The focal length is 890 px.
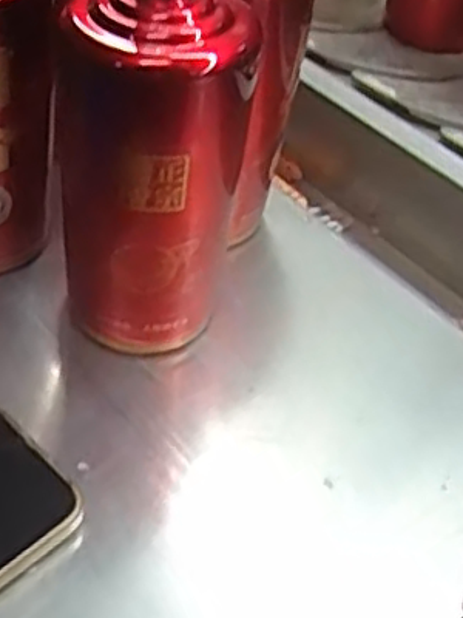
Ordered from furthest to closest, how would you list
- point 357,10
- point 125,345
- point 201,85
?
point 357,10
point 125,345
point 201,85

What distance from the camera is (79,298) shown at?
17.46 inches

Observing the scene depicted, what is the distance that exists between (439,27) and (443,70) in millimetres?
39

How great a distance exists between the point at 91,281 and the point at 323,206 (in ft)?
0.66

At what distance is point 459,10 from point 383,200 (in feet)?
0.49

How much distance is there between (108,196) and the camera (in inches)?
15.92

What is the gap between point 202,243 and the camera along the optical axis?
15.96 inches

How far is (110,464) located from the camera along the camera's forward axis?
15.82 inches

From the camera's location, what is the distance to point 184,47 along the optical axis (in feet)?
1.14

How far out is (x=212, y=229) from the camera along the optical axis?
406 mm

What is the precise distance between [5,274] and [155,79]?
0.18m

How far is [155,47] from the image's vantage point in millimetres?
349

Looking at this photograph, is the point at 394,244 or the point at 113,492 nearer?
the point at 113,492

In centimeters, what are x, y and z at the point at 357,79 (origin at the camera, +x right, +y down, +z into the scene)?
(8.3, -15.0, 57.8)

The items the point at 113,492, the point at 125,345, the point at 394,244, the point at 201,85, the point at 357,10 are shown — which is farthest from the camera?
the point at 357,10

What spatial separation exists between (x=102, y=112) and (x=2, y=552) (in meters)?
0.18

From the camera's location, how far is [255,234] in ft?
1.71

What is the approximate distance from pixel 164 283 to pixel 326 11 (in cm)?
31.6

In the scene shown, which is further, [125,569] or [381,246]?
[381,246]

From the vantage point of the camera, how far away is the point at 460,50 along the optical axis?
623mm

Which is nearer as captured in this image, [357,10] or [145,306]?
[145,306]

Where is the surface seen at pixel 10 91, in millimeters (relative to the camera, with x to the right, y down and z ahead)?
(-99, -97, 386)

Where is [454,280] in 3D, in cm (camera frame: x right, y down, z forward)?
(13.1, -1.8, 53.7)
